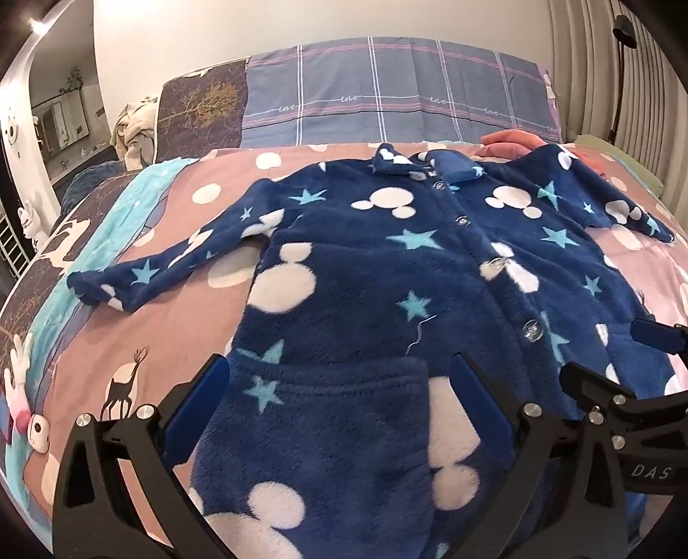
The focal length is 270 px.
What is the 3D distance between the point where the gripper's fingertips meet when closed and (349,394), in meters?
0.04

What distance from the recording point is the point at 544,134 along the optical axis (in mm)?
801

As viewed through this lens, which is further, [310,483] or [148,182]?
[148,182]

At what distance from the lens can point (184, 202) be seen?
502 millimetres

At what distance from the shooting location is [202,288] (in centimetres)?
26.4

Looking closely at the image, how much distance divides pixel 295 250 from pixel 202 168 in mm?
526

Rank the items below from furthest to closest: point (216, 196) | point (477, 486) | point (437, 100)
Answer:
point (437, 100)
point (216, 196)
point (477, 486)

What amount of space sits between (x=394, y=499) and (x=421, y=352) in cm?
9.6

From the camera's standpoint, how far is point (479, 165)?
38.7cm

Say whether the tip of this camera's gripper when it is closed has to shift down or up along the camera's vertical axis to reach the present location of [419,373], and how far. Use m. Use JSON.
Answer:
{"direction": "down", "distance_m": 0.024}

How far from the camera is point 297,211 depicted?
0.953 feet

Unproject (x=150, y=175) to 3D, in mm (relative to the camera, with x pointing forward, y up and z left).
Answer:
(550, 291, 529)

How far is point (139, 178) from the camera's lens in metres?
0.54

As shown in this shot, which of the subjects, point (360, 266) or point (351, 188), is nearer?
point (360, 266)

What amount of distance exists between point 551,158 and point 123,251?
2.552 ft

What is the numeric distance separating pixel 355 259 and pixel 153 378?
0.724 feet

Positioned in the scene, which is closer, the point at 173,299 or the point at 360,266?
the point at 360,266

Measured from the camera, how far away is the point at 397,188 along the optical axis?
13.68 inches

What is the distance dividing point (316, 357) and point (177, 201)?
0.54 metres

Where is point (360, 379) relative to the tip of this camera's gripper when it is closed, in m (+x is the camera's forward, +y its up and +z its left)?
(0.023, -0.026, -0.012)

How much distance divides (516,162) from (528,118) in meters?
0.89

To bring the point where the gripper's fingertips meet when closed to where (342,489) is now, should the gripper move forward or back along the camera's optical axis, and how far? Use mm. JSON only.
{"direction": "back", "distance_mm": 24}

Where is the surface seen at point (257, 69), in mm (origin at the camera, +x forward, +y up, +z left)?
(835, 914, 362)

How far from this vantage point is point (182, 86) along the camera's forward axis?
81.5 cm

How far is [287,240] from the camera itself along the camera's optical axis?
0.26 meters

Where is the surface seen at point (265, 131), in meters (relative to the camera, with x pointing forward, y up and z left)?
(0.876, 0.575, 0.294)

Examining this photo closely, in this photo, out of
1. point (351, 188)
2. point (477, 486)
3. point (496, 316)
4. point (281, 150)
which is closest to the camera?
point (477, 486)
